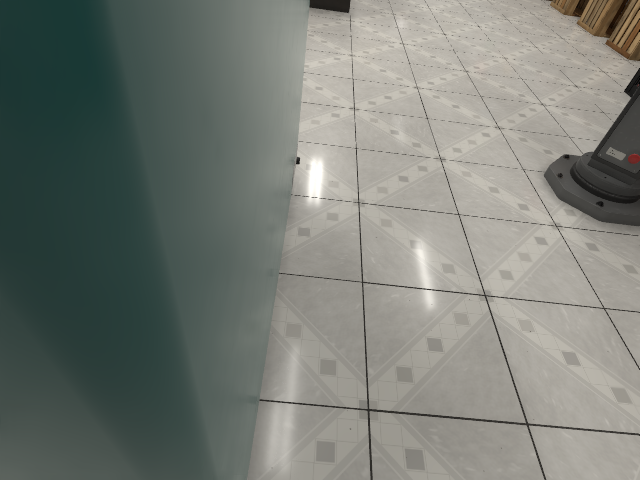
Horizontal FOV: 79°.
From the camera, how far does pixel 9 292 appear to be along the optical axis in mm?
97

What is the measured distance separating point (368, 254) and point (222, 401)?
0.870m

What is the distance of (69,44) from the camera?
0.072m

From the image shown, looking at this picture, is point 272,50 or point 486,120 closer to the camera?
point 272,50

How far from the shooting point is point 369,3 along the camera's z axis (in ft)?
10.375

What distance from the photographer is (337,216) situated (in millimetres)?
1230

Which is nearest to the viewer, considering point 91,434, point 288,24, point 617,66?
point 91,434

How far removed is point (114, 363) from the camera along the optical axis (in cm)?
13.1

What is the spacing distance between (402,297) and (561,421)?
42.8 cm

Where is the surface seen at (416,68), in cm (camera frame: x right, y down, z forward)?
(55.3, -98.3, 223.8)

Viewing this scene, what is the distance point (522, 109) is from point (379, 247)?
138.9 centimetres

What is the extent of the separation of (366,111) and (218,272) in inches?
66.62

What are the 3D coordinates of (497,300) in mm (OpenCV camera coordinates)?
(481, 164, 1059)

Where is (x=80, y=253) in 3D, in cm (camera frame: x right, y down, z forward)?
(-5.9, 0.3, 9.7)

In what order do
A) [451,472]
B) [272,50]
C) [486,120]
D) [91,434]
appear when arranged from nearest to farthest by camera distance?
[91,434]
[272,50]
[451,472]
[486,120]

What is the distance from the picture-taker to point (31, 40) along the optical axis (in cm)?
6.6

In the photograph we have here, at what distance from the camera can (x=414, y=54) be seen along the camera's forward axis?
2406mm

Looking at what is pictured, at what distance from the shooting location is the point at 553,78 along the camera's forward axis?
2389 mm

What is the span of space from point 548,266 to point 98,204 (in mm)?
1319

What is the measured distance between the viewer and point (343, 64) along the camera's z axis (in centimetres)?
215.2

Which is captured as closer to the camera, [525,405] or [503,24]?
[525,405]

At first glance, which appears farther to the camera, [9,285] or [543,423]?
[543,423]

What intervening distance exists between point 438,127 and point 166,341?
1.788m
